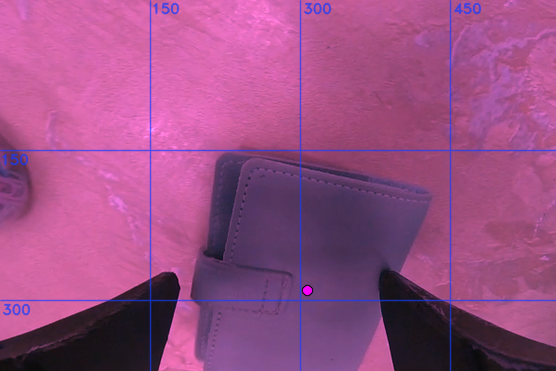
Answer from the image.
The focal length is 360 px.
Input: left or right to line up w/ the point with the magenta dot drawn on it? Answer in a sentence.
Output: I'm going with right.
